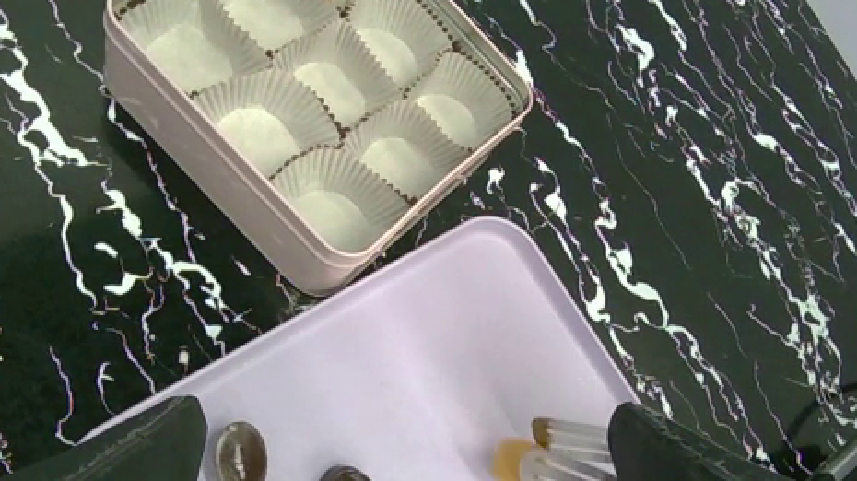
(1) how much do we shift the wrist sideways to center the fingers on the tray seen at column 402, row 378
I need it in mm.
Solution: 6 to the left
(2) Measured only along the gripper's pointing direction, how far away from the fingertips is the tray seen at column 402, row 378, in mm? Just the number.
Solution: 157
